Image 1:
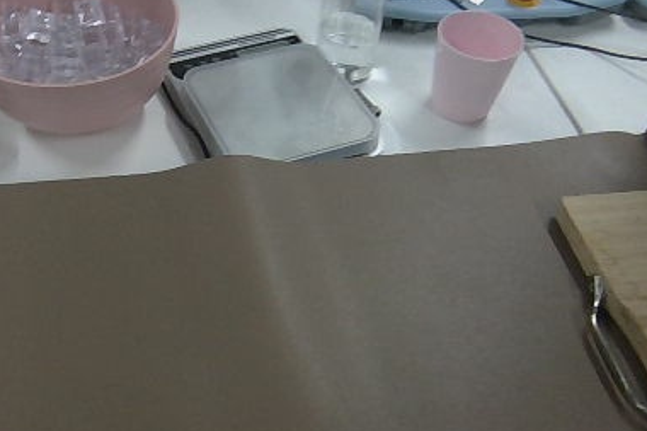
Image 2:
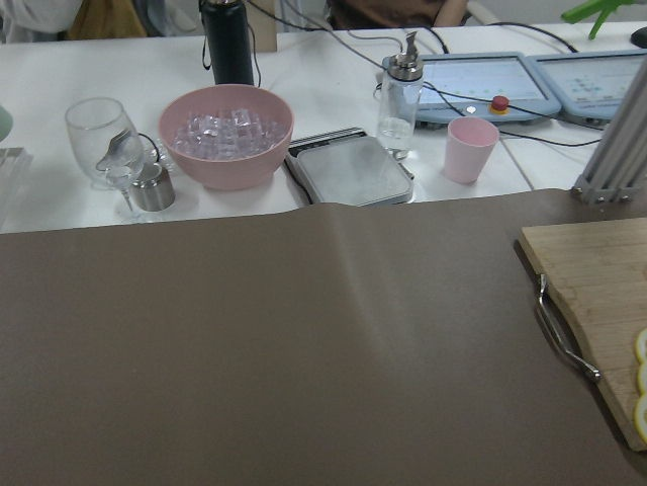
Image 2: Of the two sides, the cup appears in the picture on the right.
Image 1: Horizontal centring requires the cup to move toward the left.
